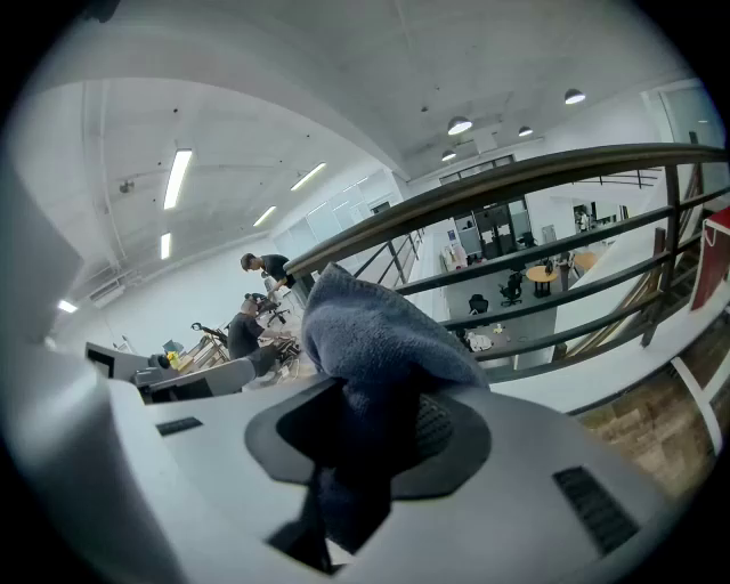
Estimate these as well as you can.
Q: Depth reading at the cloth, in inches? Format: JSON
A: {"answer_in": 3.6}
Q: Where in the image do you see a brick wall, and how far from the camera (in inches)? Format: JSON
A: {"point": null, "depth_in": null}
Q: What's the depth of the spot at pixel (422, 351) in this frame, in inches? Format: JSON
A: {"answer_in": 3.4}
Q: What's the 3D distance the spot at pixel (367, 331) to the spot at pixel (244, 327), in inches? Format: JSON
A: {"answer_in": 94.6}
